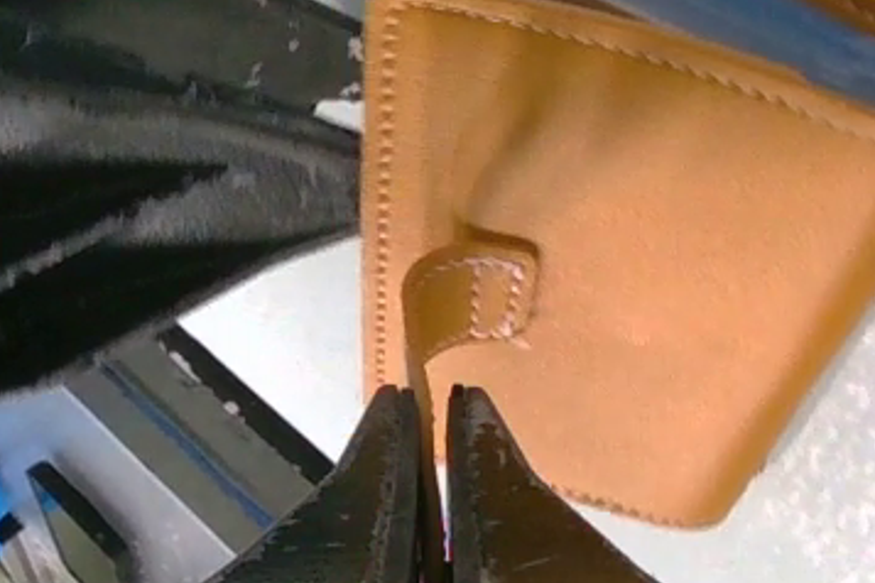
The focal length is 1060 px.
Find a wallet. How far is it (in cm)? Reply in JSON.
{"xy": [638, 204], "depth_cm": 15.2}
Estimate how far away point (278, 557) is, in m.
0.085
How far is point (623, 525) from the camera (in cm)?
24.3
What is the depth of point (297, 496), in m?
0.380
